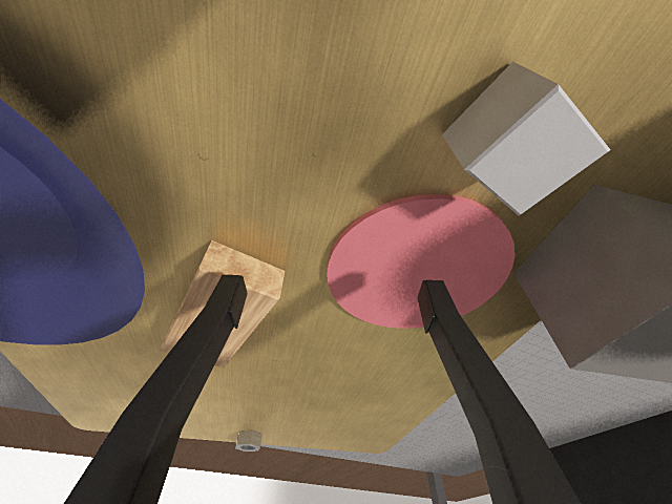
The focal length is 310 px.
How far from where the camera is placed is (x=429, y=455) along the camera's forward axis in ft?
1.315

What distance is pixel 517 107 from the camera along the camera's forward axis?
8.9 centimetres

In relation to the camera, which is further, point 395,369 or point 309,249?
point 395,369

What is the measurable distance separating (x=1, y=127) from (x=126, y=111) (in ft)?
0.126

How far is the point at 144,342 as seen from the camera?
0.220m

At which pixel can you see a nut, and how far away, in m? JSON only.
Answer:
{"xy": [250, 440], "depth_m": 0.332}

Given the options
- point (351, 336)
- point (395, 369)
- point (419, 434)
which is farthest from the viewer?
point (419, 434)

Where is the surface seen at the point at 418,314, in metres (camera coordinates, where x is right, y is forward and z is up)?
(0.051, 0.188, -0.038)

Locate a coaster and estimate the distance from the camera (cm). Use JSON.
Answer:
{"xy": [416, 252], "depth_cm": 15.3}

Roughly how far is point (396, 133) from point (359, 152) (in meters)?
0.016

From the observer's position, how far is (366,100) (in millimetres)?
110

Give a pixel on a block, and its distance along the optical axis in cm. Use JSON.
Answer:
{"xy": [204, 282], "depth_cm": 14.5}

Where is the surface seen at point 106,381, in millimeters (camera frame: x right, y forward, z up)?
(-196, 262, -111)

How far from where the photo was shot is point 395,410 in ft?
0.981

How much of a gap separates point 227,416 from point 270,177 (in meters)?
0.283

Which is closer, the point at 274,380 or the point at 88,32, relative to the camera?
the point at 88,32

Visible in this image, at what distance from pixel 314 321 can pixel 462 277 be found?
0.313 feet

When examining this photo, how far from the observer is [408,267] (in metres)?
0.161

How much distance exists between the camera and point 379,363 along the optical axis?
0.238m

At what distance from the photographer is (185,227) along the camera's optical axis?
149 millimetres
